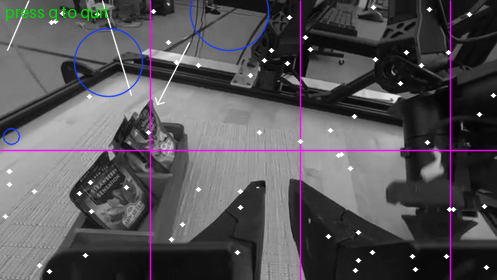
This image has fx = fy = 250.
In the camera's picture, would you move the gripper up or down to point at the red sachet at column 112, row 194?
down
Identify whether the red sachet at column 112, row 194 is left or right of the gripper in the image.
left
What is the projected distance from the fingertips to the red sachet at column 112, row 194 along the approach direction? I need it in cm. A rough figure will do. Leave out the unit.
12
